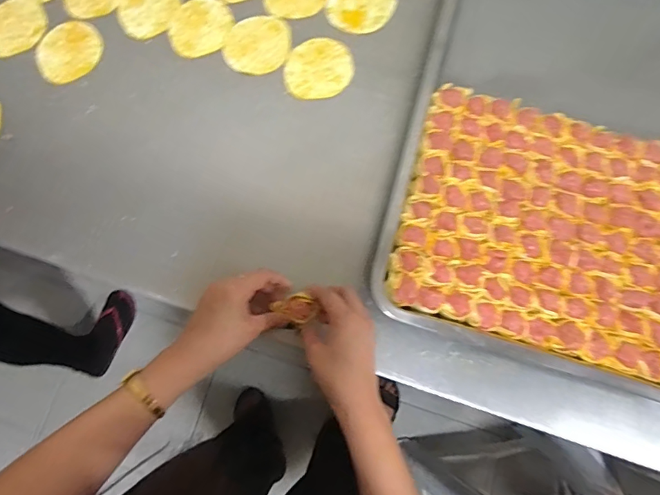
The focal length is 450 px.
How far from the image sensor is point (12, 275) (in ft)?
3.72

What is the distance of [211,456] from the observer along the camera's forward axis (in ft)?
3.87

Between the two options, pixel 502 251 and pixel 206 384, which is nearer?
pixel 502 251

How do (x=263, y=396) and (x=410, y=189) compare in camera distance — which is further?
(x=263, y=396)

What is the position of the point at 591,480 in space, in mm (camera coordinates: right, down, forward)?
(549, 495, 1054)

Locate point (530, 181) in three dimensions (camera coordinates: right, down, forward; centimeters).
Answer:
(22.1, -7.5, 53.2)

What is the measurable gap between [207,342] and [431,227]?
0.877 ft

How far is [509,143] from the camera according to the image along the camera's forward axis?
536 millimetres

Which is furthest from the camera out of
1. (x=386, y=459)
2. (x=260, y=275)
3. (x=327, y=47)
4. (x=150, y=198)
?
(x=327, y=47)

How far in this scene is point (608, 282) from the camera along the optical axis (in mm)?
514

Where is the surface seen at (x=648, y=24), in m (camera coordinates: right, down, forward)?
(0.457, -0.325, 0.702)

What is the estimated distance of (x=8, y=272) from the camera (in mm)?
1126

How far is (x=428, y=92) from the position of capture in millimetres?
529

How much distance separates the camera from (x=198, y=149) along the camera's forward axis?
0.53 metres

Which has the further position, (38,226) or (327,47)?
(327,47)

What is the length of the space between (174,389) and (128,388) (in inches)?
1.58

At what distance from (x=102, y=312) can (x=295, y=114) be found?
0.94 metres

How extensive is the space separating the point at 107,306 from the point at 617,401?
3.764 feet

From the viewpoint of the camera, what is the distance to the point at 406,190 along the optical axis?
514 mm

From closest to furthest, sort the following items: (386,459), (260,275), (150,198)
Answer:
1. (386,459)
2. (260,275)
3. (150,198)

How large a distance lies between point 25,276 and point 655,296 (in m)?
1.35

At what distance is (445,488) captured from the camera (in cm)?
103.2

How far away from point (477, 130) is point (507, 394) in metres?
0.30
